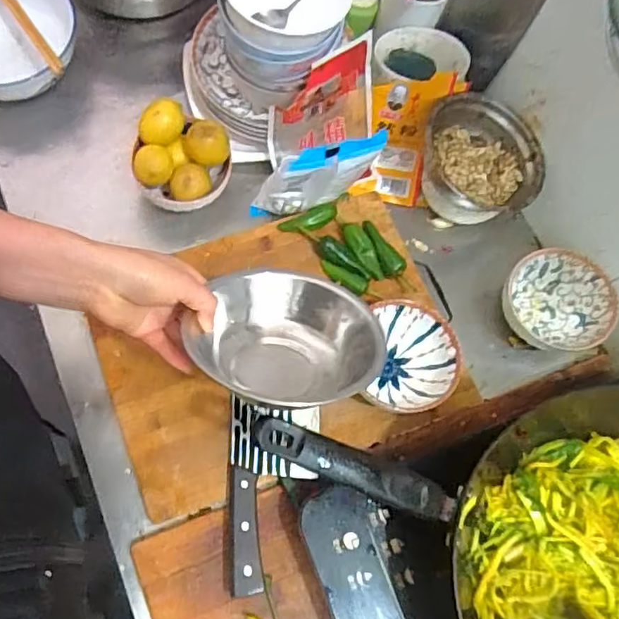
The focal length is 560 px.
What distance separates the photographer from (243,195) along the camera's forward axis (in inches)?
28.76

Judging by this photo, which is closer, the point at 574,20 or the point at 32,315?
the point at 32,315

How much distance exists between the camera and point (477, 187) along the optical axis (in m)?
0.70

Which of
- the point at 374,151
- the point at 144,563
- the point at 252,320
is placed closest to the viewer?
the point at 252,320

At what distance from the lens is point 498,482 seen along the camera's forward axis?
535 mm

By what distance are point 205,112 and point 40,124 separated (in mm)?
240

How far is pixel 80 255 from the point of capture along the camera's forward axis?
373 mm

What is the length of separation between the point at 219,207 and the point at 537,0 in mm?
409

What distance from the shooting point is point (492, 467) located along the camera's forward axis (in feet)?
1.77

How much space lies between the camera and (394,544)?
1.717ft

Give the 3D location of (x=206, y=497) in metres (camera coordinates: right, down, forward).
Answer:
(-0.106, 0.191, 0.545)

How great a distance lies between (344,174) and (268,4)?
0.607 ft

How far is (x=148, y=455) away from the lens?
0.55 m

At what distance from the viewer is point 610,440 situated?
1.804ft

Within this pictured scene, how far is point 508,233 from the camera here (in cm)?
76.7

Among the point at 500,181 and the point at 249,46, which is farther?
the point at 500,181

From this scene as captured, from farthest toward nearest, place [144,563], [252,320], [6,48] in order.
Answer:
[6,48], [144,563], [252,320]

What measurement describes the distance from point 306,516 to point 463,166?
17.18 inches

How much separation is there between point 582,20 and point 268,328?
44.5cm

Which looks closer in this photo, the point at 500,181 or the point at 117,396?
the point at 117,396

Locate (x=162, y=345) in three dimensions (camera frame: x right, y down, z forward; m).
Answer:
(-0.120, 0.029, 0.434)

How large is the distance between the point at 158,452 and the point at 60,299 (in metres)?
0.23

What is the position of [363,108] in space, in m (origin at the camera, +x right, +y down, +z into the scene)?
(0.059, -0.244, 0.716)
